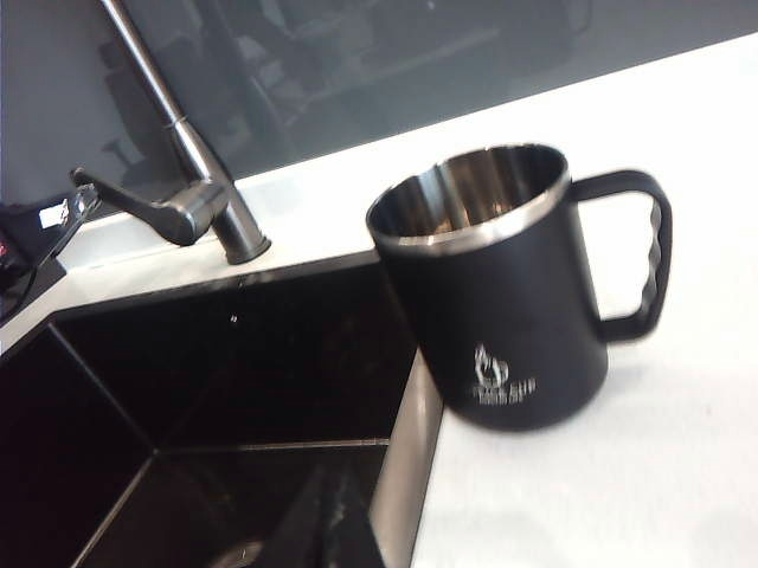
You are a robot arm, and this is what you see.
Q: Report the depth value at the mug.
Options: 386 mm | 1453 mm | 749 mm | 199 mm
A: 199 mm
Q: Do you know how wide the mug is?
Options: 110 mm | 238 mm | 75 mm | 162 mm
A: 110 mm
